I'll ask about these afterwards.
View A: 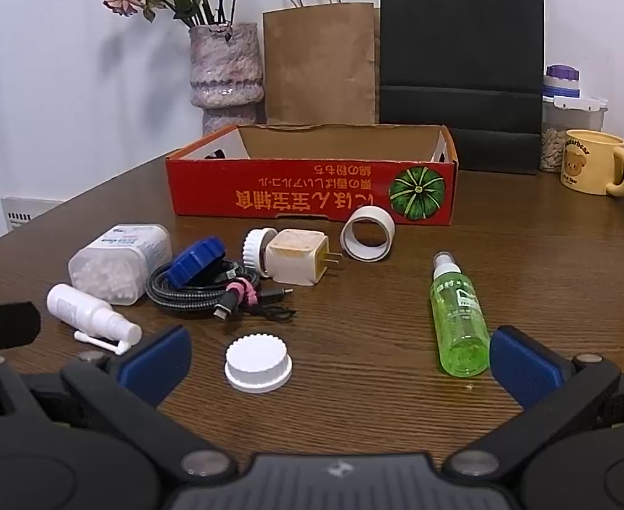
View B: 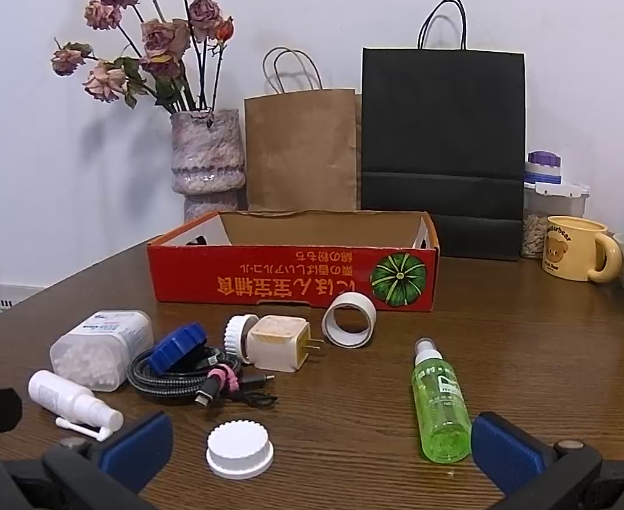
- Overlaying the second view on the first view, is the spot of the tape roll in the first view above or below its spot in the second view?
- above
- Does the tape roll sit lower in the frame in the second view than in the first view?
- yes
